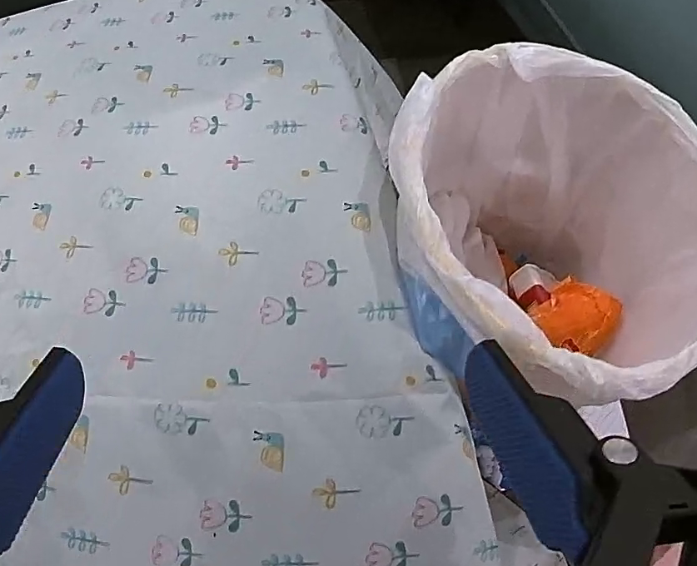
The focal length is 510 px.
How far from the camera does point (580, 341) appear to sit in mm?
372

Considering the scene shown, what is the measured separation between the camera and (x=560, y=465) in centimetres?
7.9

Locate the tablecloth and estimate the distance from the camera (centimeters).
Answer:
[68, 210], 27.7 centimeters

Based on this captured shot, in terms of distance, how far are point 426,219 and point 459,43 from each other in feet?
2.995

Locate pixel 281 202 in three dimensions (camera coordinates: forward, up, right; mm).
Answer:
(290, 46, -38)

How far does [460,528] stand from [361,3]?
43.24 inches

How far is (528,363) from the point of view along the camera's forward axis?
0.236 m

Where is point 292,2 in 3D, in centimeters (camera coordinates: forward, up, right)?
(37.4, 22.9, -4.1)

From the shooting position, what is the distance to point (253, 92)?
1.064 ft

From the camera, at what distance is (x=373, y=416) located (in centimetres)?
24.3

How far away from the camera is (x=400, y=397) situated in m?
0.247

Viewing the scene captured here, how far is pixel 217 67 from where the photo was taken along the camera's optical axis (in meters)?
0.335

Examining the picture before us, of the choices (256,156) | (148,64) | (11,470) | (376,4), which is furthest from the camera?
(376,4)

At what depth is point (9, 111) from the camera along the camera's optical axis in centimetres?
30.8

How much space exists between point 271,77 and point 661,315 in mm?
340

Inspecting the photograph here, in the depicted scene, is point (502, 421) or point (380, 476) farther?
point (380, 476)

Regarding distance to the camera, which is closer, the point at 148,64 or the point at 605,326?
the point at 148,64

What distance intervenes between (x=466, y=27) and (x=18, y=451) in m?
1.177
